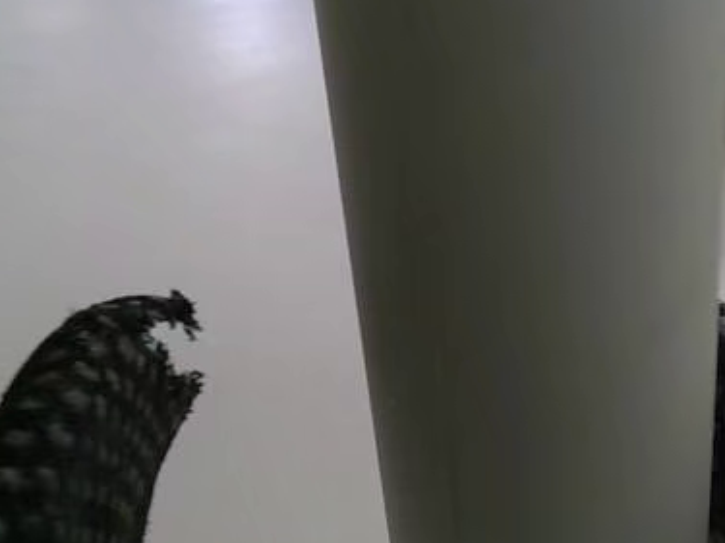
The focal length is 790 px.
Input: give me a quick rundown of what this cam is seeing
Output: A wide grey surface fills most of the right side, with a pale, glossy area to its left. A dark, speckled piece with a ragged, open tip pokes in from the lower left. A bit of something black shows at the far right edge.
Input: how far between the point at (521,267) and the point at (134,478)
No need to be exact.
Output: About 42 millimeters
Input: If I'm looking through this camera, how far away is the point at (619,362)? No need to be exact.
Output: About 68 millimeters
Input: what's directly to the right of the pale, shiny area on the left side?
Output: a wide, plain grey surface
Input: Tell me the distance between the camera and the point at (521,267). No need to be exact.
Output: About 68 millimeters
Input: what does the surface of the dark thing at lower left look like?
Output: dark with lighter grey flecks, like a coarse weave
